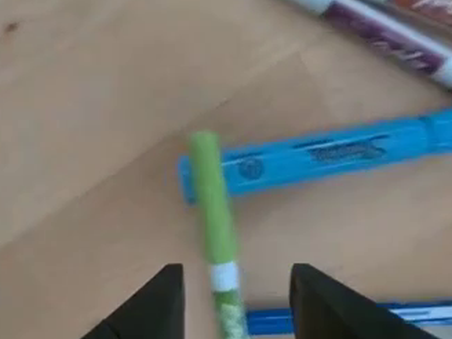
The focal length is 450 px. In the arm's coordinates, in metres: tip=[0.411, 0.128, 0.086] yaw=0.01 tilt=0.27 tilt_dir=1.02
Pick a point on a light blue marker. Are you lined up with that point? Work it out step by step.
Light blue marker: pixel (341, 152)
Spot straight below the gripper: (187, 232)
Error right in the picture ≈ 0.053 m
Error up in the picture ≈ 0.032 m
Picture right, in the arm's axes = (cos(yaw), sin(yaw)) = (cos(0.01), sin(0.01)) = (1.000, 0.010)
Picture up, in the arm's axes = (-sin(yaw), cos(yaw)) = (-0.010, 1.000)
Move = error right · picture right + error up · picture up = 0.053 · (1.000, 0.010) + 0.032 · (-0.010, 1.000) = (0.053, 0.033) m
Target = tip + move = (0.411, 0.128) + (0.053, 0.033) = (0.464, 0.161) m
Distance to move = √(0.053² + 0.033²) = 0.062 m
Lined up (within 0.02 m)? 0.062 ≥ 0.02, so no
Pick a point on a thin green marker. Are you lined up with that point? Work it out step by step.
Thin green marker: pixel (218, 263)
Spot straight below the gripper: (187, 232)
Error right in the picture ≈ 0.009 m
Error up in the picture ≈ -0.008 m
Picture right, in the arm's axes = (cos(yaw), sin(yaw)) = (cos(0.01), sin(0.01)) = (1.000, 0.010)
Picture up, in the arm's axes = (-sin(yaw), cos(yaw)) = (-0.010, 1.000)
Move = error right · picture right + error up · picture up = 0.009 · (1.000, 0.010) + (-0.008) · (-0.010, 1.000) = (0.009, -0.008) m
Target = tip + move = (0.411, 0.128) + (0.009, -0.008) = (0.420, 0.120) m
Distance to move = √(0.009² + (-0.008)²) = 0.012 m
Lined up (within 0.02 m)? 0.012 < 0.02, so yes
